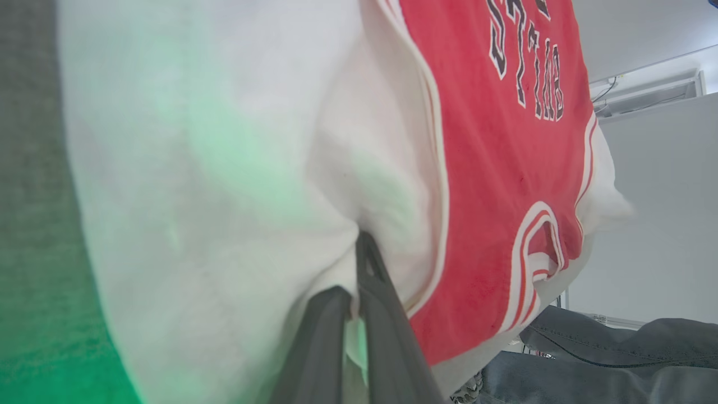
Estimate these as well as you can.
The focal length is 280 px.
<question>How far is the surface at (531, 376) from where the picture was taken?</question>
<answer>approximately 59.6 centimeters</answer>
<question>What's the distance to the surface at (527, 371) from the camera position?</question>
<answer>approximately 60.7 centimeters</answer>
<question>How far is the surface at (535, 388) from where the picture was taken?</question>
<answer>approximately 57.8 centimeters</answer>
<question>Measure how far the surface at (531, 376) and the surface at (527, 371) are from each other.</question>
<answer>approximately 1.2 centimeters</answer>
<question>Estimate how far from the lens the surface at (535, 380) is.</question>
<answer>approximately 58.6 centimeters</answer>
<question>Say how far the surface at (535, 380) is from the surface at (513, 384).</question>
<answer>approximately 4.7 centimeters</answer>
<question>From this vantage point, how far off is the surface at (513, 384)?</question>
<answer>approximately 60.2 centimeters</answer>
